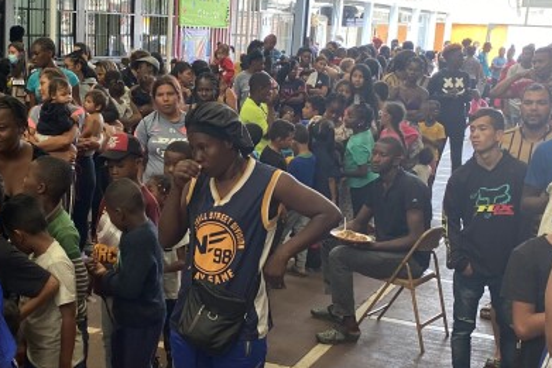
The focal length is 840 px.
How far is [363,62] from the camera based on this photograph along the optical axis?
1375cm

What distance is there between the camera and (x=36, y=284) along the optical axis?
3.56m

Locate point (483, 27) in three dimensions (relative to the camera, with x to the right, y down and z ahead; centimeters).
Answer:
(755, -569, 3291)

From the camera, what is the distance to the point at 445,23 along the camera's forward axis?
3472 cm

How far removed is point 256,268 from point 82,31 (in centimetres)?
1567

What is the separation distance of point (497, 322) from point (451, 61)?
982 centimetres

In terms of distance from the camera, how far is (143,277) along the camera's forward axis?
4131 mm

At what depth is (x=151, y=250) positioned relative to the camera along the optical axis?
417 cm

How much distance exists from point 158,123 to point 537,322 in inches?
149

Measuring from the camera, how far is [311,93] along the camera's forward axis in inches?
444

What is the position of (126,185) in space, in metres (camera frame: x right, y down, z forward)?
(-0.75, 0.01, 4.16)

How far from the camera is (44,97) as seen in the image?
7442mm

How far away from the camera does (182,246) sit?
5.49m

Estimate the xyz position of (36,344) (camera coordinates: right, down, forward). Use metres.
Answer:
(-1.14, 0.76, 3.82)

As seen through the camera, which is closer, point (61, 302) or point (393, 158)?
point (61, 302)

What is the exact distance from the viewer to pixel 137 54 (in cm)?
1182

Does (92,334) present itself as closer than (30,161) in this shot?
No

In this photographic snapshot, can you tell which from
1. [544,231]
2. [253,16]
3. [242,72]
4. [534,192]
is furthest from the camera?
[253,16]

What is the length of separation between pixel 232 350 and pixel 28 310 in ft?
3.09

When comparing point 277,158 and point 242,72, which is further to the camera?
point 242,72

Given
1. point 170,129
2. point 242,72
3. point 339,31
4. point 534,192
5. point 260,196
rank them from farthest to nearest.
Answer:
point 339,31 > point 242,72 > point 170,129 > point 534,192 > point 260,196

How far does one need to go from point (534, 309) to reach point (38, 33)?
1485 centimetres

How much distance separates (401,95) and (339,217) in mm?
8902
